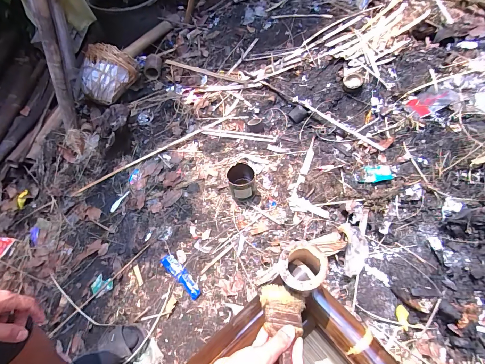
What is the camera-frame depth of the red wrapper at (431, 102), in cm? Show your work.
Edges: (410, 112), (452, 90)
Physical size across the line of sight ~ 18.3 cm
Size in pixels = sqrt((452 - 410)**2 + (112 - 90)**2) = 47 px
Focal length ~ 280 px
Distance = focal length * physical size / size in pixels = 280 * 18.3 / 47 = 109.0 cm
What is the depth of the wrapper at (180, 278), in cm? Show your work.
Edges: (164, 255), (199, 296)
Physical size across the line of sight ~ 18.5 cm
Size in pixels = sqrt((199 - 164)**2 + (296 - 255)**2) = 54 px
Distance = focal length * physical size / size in pixels = 280 * 18.5 / 54 = 95.9 cm
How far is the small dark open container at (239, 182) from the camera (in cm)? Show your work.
Edges: (241, 162), (241, 202)
Physical size across the line of sight ~ 14.9 cm
Size in pixels = 202 - 162 = 40 px
Distance = focal length * physical size / size in pixels = 280 * 14.9 / 40 = 104.3 cm
